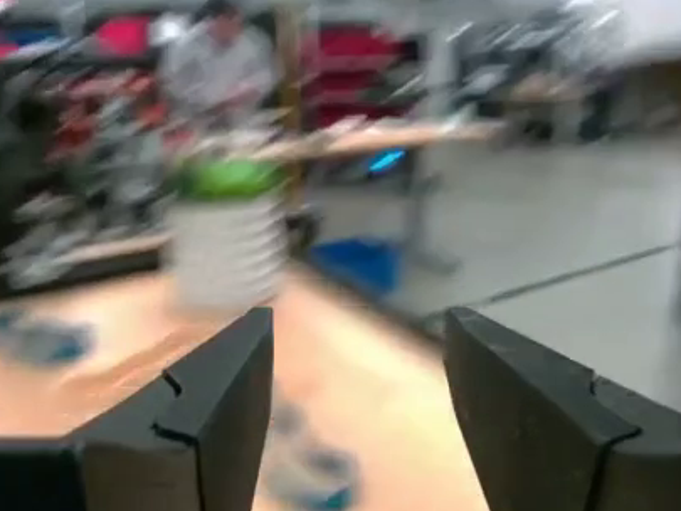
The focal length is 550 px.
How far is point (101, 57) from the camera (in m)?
2.085
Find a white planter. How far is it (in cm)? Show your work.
Location: (227, 234)
Opposite edges: (170, 259), (286, 248)
Apparent size = sqrt((286 - 170)**2 + (259 - 248)**2) = 117 px
Physical size ~ 13.4 cm
Distance from the camera = focal length * physical size / apparent size = 550 * 13.4 / 117 = 63.0 cm
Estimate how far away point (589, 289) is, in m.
2.627
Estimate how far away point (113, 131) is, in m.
2.163
